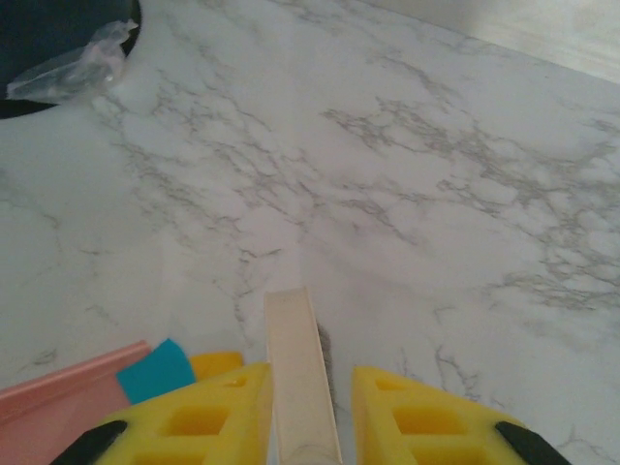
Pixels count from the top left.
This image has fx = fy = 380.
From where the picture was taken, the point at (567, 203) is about thirty-one centimetres away.
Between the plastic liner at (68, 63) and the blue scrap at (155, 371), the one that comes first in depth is the blue scrap.
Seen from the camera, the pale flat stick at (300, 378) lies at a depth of fourteen centimetres.
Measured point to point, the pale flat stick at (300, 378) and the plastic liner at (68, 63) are thirty-one centimetres apart.
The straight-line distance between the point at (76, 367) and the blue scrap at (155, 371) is four centimetres.
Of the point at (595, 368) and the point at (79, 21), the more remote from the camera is the point at (79, 21).
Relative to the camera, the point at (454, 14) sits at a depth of thirty-nine centimetres.
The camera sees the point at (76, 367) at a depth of twenty-two centimetres.
